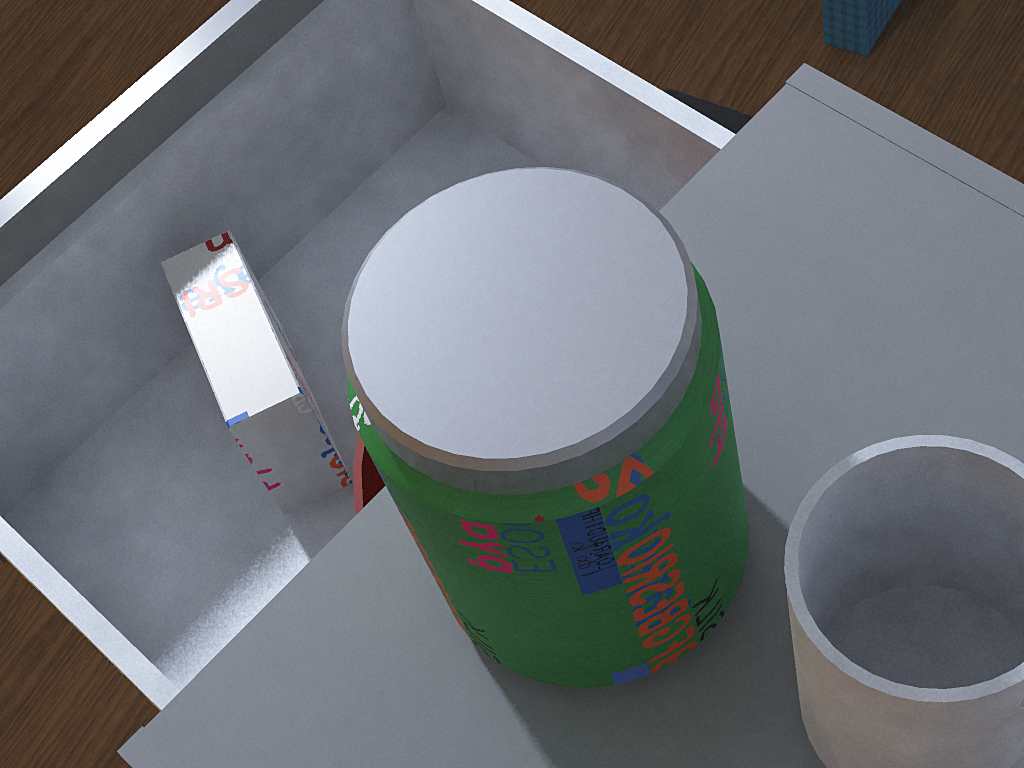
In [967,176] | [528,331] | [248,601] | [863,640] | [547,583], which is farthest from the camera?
[248,601]

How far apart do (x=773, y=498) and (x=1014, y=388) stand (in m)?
0.076

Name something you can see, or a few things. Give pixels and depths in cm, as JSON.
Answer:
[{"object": "box", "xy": [255, 373], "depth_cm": 62.0}]

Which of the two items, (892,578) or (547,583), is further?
(892,578)

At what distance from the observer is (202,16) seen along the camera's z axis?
236.3 cm

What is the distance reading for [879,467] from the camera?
16.22 inches

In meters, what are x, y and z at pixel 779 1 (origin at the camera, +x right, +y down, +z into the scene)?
(0.335, -0.479, 2.191)

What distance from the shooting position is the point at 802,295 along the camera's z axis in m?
0.530

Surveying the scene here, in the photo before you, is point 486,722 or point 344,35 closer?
point 486,722

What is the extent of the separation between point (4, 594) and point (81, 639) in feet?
0.383

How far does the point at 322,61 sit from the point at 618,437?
13.86 inches

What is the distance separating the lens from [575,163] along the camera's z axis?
27.76 inches

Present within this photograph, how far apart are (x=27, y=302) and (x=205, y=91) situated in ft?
0.337

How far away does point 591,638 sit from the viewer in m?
0.444

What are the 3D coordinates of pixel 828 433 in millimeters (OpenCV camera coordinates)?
(91, 14, 505)

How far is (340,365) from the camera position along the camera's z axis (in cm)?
69.9

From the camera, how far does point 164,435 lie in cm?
69.7

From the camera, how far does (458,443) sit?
1.238 feet
